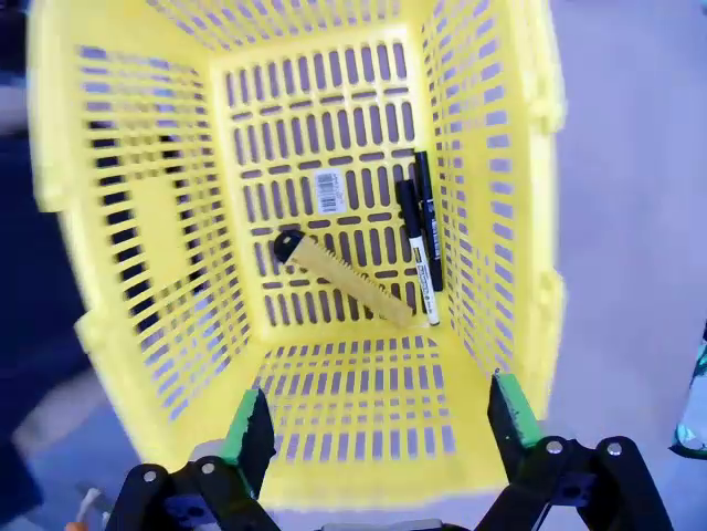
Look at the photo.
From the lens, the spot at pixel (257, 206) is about 362 mm away.
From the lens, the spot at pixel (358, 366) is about 351 mm away.
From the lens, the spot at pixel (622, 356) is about 399 mm away.
